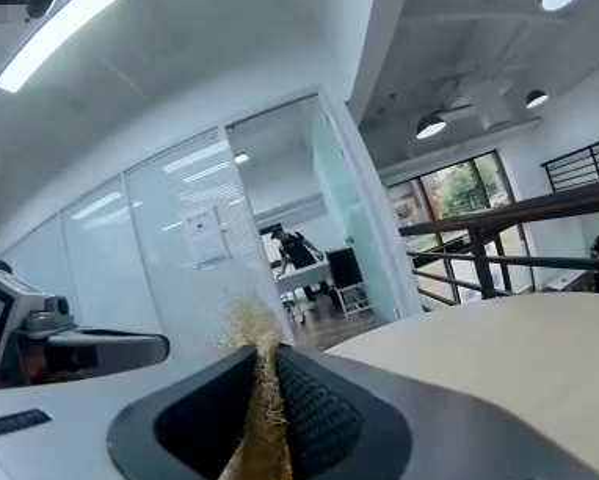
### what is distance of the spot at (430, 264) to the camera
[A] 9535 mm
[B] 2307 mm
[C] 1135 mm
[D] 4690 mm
D

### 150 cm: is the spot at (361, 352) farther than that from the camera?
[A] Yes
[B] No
B

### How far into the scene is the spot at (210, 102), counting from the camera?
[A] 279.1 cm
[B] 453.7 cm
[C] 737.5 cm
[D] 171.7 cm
D

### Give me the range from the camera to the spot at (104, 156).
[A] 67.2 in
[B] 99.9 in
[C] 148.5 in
A

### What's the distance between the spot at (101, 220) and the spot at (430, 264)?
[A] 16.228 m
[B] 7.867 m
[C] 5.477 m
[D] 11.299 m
C

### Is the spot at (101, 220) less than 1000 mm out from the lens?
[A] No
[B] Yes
A

